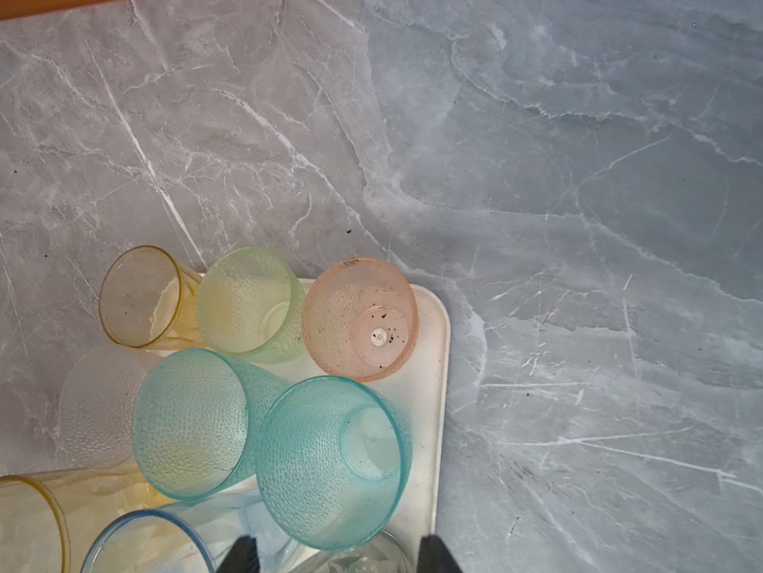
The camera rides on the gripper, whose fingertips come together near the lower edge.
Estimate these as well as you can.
Is the dimpled teal tumbler at pixel [332, 443] beyond where the jaws end up after a 4.9 centimeters advance along their pointing direction? True or false?
=> true
The tall translucent green faceted tumbler at pixel [250, 294] is on the left or the right of the end effector?
=> left
if the hand moves 30 centimeters straight ahead, does it still fall short of the tall translucent green faceted tumbler at pixel [250, 294]
True or false?
=> false
Does the hand's line of travel pass the dimpled teal tumbler at pixel [332, 443] at a distance of 3.1 centimeters or less? True or false?
=> false
